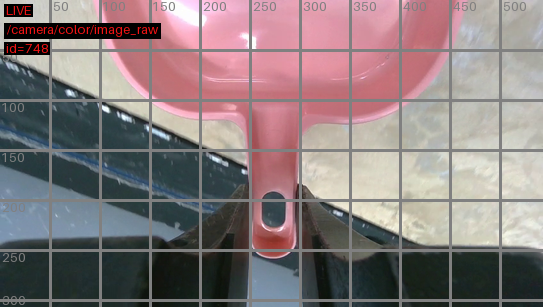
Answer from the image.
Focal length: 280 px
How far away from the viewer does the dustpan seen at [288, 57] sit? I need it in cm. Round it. 14 cm
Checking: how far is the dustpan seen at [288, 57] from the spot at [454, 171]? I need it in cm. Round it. 15 cm
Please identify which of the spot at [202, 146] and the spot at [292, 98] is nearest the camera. the spot at [292, 98]
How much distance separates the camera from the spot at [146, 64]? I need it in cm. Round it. 13 cm
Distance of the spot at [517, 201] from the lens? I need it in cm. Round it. 22 cm
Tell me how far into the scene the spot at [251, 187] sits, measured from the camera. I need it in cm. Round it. 14 cm
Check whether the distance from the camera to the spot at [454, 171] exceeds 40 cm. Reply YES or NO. NO
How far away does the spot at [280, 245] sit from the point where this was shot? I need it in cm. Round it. 15 cm
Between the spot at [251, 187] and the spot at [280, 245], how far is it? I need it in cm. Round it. 3 cm
